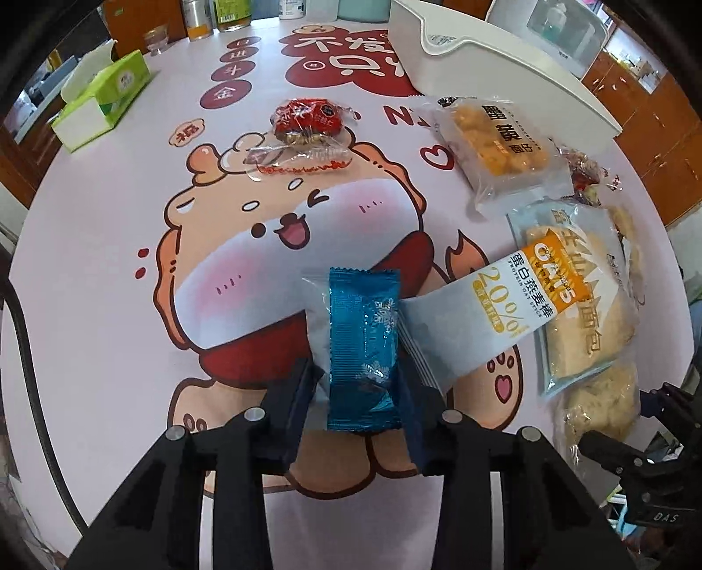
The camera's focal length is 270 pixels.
Query: Let me know the depth of the red candy packet seen at (303, 127). In cm, please. A rough figure will do. Number only.
Result: 15
Query: Along the viewing direction, how far away is the orange biscuit pack seen at (504, 148), in cm? A rough figure will do. Number only.
Result: 14
Query: please estimate depth for the blue foil snack packet seen at (363, 346)
In cm, please. A rough figure will do. Number only.
Result: 11
Query: Tell me how far into the scene the surface at (244, 192) sits, measured from the camera. In cm, please. A rough figure will do. Number only.
Result: 15
Query: Is the surface at (270, 408) or the surface at (416, 485) the nearer one?
Result: surface at (270, 408)
